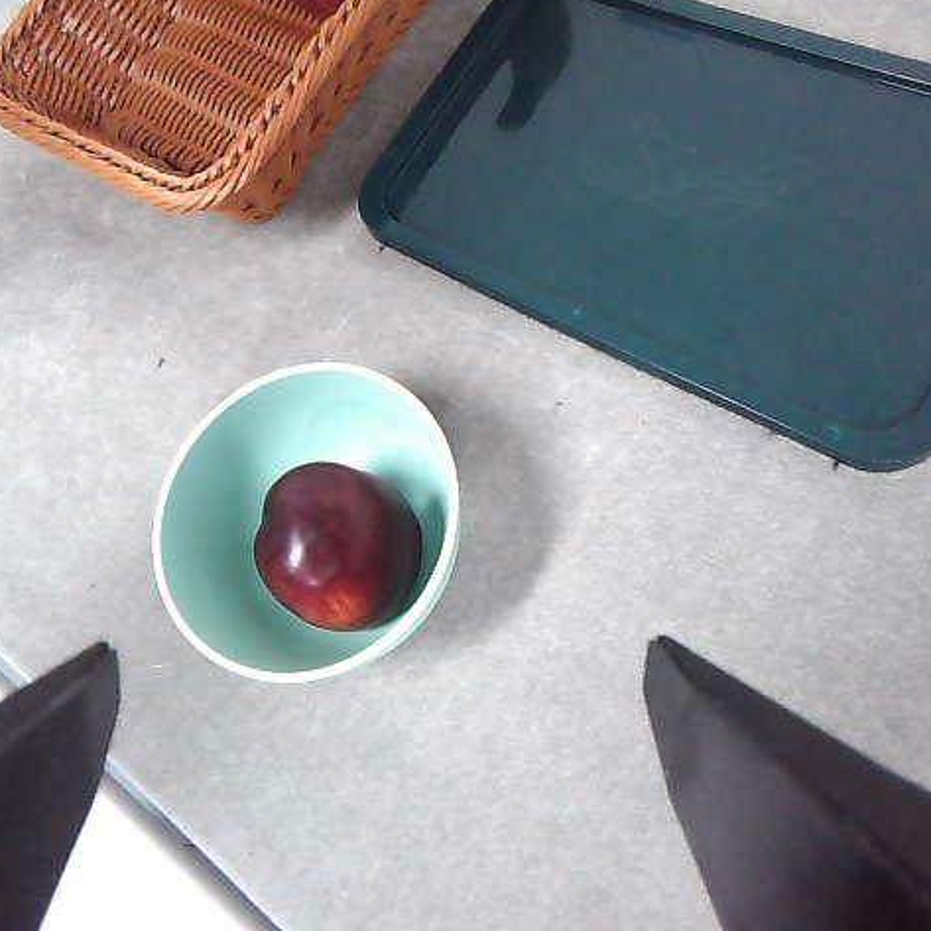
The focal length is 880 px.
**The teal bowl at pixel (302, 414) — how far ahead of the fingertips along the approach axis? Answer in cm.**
around 24.0 cm

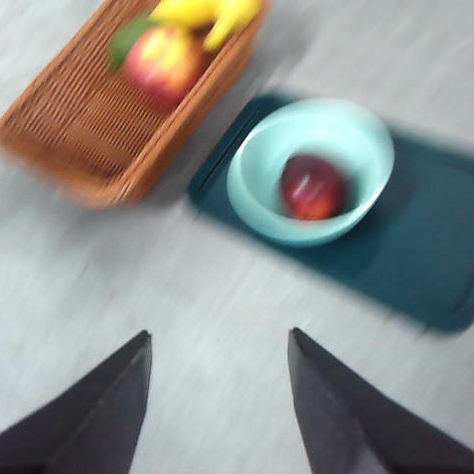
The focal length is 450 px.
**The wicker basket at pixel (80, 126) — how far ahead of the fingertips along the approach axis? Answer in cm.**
around 41.5 cm

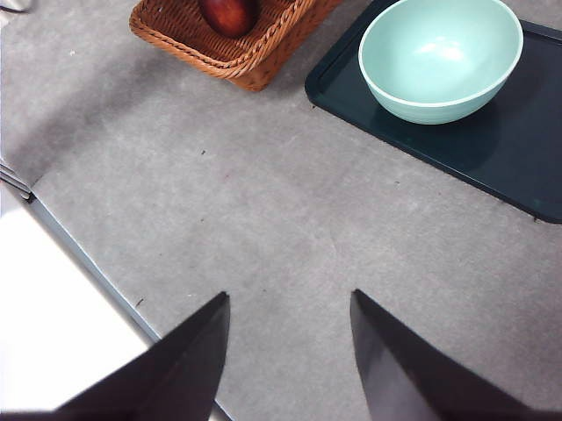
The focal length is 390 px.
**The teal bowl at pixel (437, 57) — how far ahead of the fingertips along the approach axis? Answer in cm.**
around 28.5 cm

